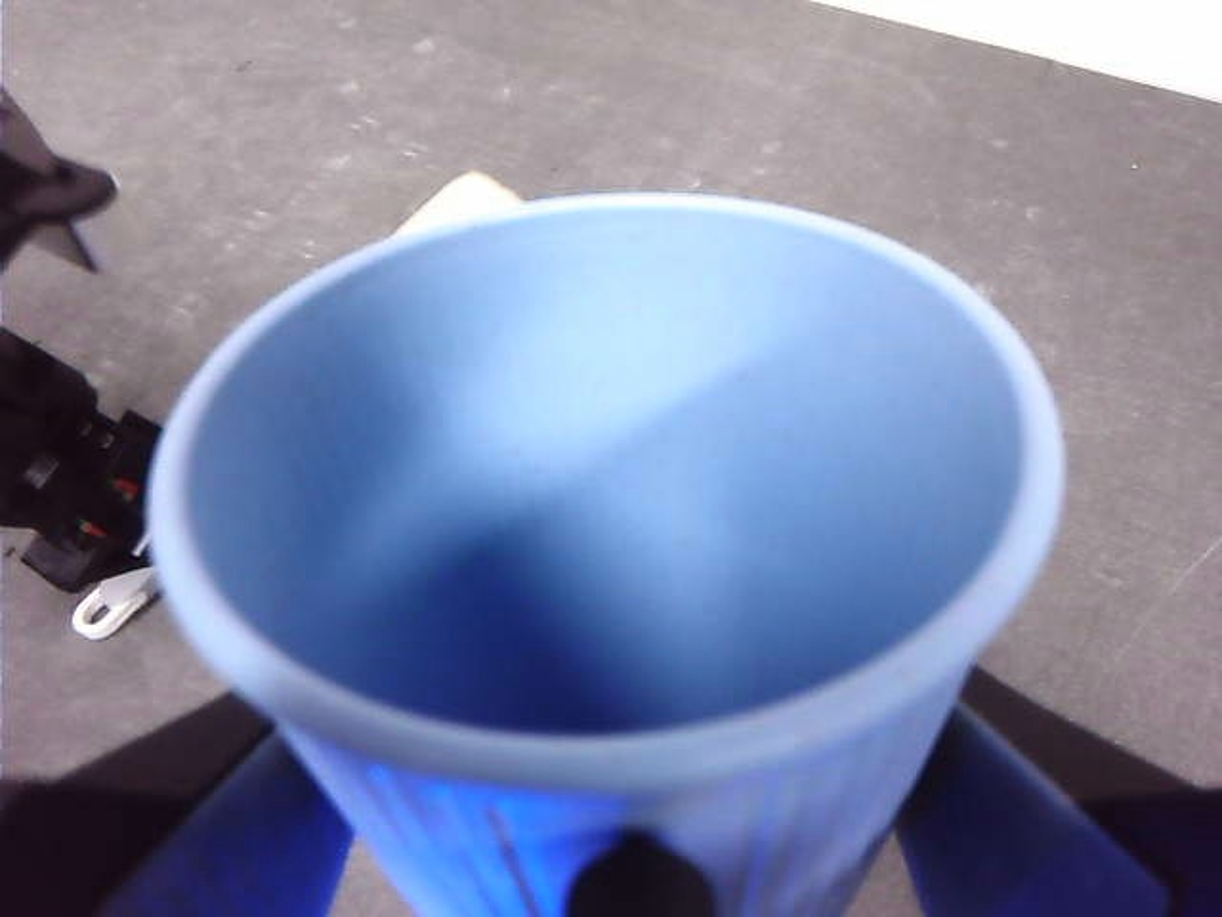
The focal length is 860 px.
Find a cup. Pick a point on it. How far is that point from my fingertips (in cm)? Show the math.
Where the fingertips would meet: pixel (625, 621), depth ≈ 13.4 cm
Cup: pixel (608, 526), depth ≈ 12.4 cm
Forward = object depth − fingertip depth = 12.4 − 13.4 = -1.0 cm
Right of the fingertips ≈ -0.3 cm
Down from the fingertips ≈ -1.6 cm
Distance = √(forward² + right² + down²) = √((-1.0)² + (-0.3)² + (-1.6)²) = 1.9 cm
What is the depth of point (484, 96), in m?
0.569
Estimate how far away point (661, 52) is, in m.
0.613
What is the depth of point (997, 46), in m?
0.639
